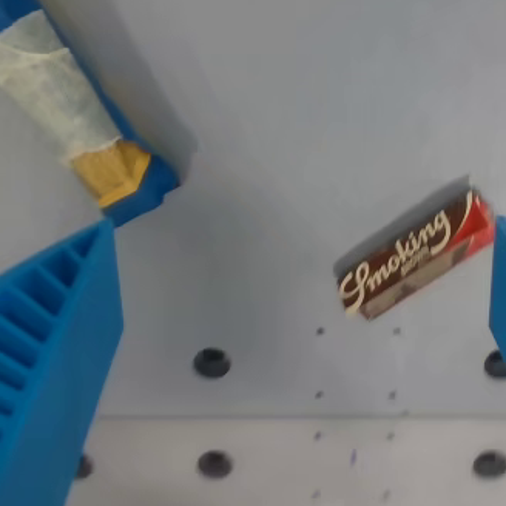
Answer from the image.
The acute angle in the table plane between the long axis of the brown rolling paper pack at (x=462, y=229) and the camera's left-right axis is 39 deg.
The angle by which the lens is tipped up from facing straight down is 26 deg.
